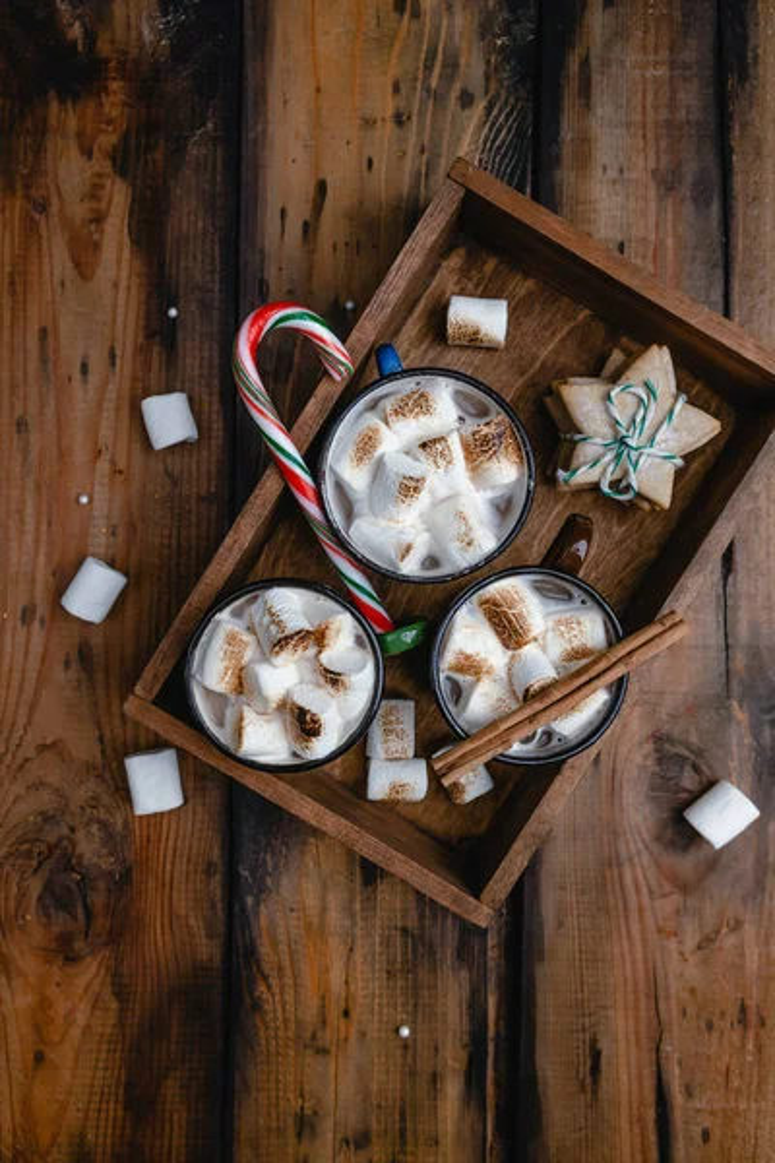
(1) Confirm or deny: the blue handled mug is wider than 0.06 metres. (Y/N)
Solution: Y
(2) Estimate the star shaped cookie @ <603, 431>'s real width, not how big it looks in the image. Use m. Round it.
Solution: 0.07 metres
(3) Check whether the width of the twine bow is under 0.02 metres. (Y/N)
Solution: N
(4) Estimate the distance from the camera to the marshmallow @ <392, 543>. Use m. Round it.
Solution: 0.60 metres
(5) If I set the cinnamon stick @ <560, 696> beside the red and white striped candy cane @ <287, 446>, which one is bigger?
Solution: the red and white striped candy cane
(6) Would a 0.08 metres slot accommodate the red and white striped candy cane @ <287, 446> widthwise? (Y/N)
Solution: Y
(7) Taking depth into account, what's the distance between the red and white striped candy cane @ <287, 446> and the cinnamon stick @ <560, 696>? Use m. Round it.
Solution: 0.15 metres
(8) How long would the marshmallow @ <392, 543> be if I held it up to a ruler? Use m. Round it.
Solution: 0.03 metres
